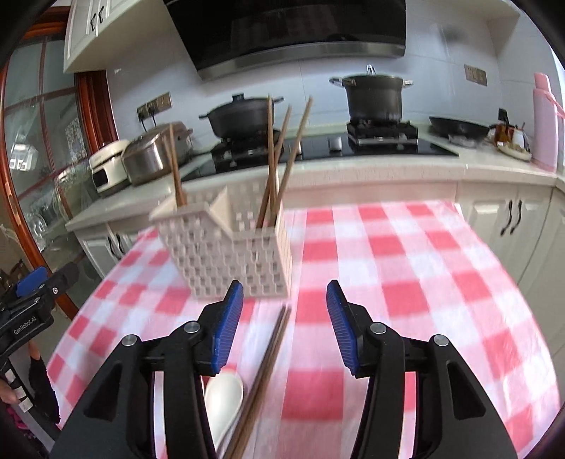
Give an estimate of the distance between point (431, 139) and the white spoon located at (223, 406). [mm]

Straight line: 918mm.

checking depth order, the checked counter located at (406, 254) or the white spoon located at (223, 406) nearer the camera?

The white spoon is the nearer one.

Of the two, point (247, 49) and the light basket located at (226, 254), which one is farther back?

The more distant is point (247, 49).

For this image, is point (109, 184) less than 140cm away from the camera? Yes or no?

yes

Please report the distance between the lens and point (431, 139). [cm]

I'd say 61.8cm.

